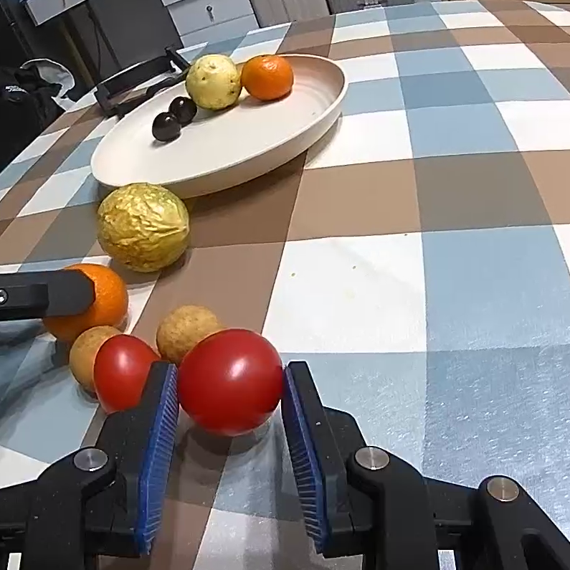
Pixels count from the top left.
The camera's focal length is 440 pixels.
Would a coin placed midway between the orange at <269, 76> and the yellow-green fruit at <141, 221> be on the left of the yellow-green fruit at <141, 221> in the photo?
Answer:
no
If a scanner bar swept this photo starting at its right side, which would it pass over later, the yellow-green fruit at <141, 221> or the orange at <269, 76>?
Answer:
the yellow-green fruit
